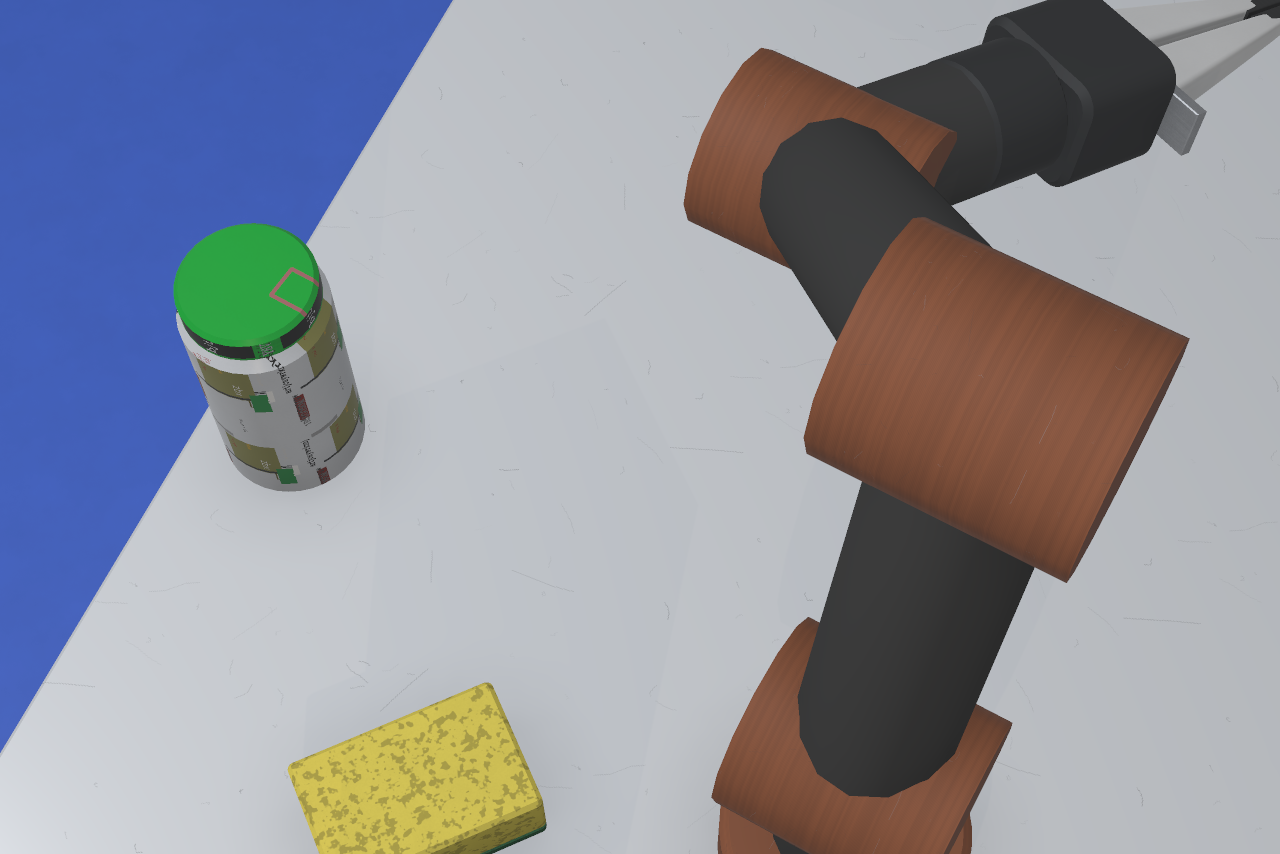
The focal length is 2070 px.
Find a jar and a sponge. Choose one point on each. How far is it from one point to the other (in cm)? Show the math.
Jar: pixel (270, 356), depth ≈ 85.5 cm
Sponge: pixel (423, 784), depth ≈ 85.4 cm
Difference across the image ≈ 18.8 cm
Depth difference = 85.5 - 85.4 = 0.1 cm
Distance = √(difference across the image² + depth difference²) = √(18.8² + 0.1²) = 18.8 cm
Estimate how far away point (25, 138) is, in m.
2.19
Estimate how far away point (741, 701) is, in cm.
90.9
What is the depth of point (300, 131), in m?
2.19
